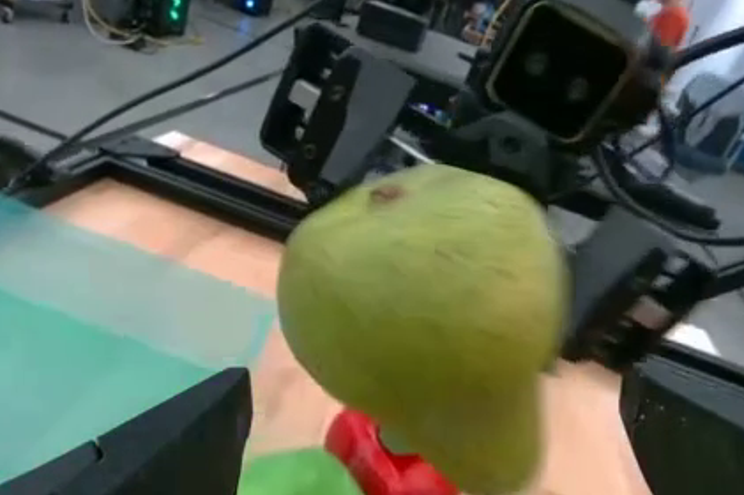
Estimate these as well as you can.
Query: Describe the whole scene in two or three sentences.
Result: A yellow-green pear is in front of the camera, with black robotic equipment and cables behind it. Below are a light wood-toned tabletop, a teal sheet on the left, and red and green objects at the bottom. The background is a blurry room with a grey floor.
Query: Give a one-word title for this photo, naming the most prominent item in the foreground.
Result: Pear
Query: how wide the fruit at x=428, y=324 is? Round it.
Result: 7 centimeters wide.
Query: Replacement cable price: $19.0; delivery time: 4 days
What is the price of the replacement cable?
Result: The replacement cable costs $19.0.
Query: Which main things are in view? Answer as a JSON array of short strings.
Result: ["pear", "black robotic equipment", "red object", "green object", "teal sheet", "cables", "tabletop"]
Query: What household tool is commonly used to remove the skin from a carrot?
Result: A vegetable peeler
